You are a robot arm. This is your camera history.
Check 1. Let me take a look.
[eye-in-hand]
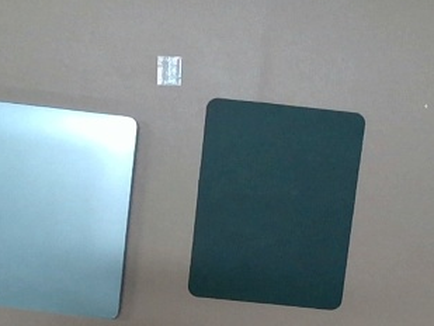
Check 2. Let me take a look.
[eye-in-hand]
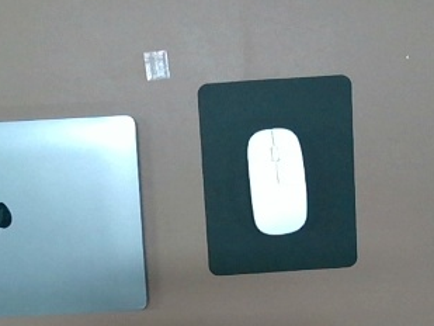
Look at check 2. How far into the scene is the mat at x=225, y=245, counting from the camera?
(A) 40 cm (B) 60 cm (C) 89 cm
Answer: (B)
